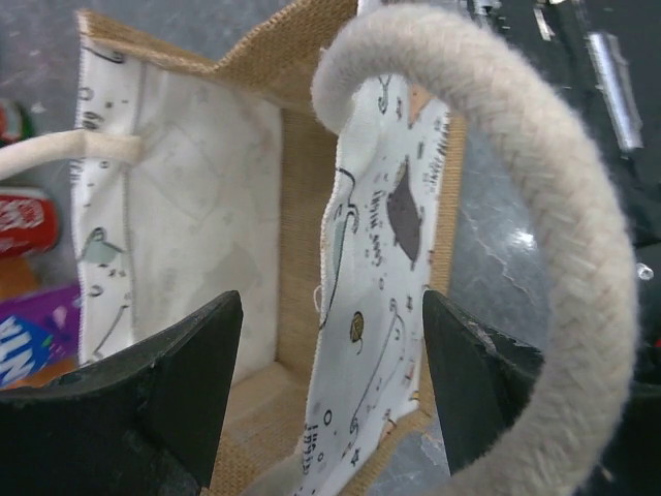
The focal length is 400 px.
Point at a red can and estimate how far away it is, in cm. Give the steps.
Position in the image: (28, 214)
Edge pixels: (29, 188), (29, 252)
Span in pixels = 252 - 188 = 64 px
Physical span ≈ 5.6 cm
Distance from the camera = focal length × physical span / span in pixels = 400 × 5.6 / 64 = 35.0 cm
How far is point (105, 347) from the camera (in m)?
0.193
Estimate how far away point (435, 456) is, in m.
0.071
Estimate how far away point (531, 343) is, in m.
0.274
